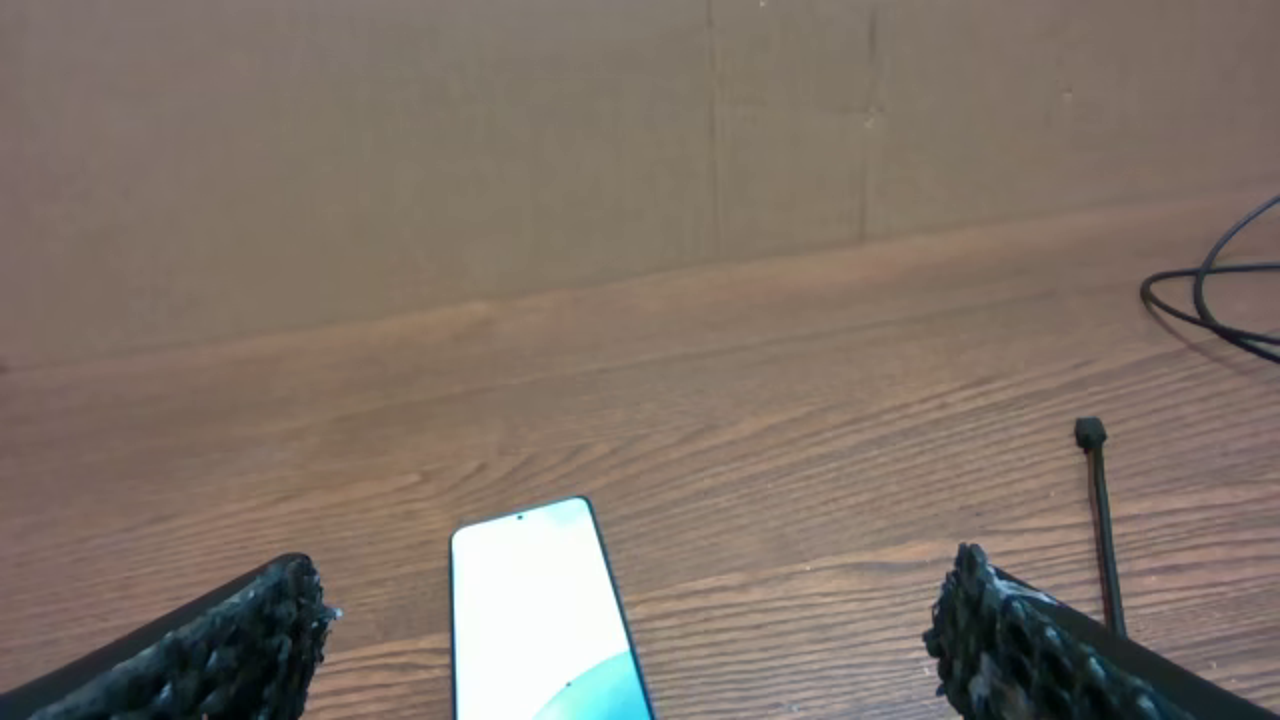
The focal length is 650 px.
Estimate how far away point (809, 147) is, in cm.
59.7
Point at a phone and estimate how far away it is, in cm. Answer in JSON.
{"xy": [545, 651], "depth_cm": 27.0}
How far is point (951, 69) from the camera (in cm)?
58.1
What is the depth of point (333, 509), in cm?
37.8
